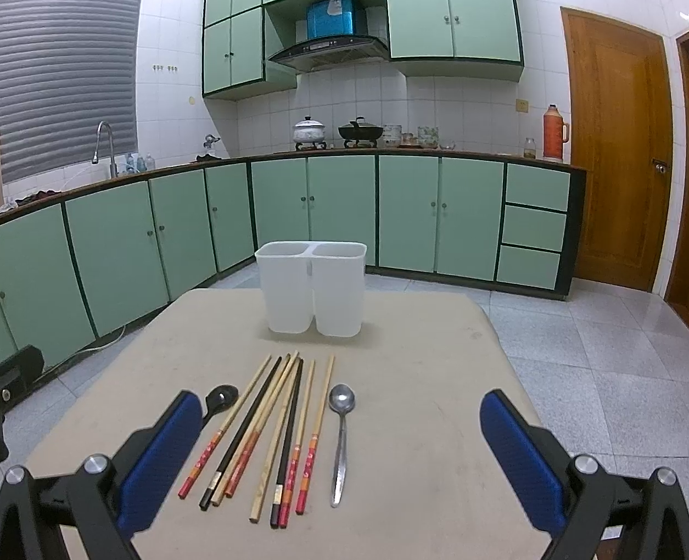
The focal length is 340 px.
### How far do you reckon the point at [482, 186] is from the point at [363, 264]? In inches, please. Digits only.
60.4

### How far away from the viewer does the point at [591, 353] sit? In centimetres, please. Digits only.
121.5

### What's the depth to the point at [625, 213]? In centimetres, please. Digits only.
178.2

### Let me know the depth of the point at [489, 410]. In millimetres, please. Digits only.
99

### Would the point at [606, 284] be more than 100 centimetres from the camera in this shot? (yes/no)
yes

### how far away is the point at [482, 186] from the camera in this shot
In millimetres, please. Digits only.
1704

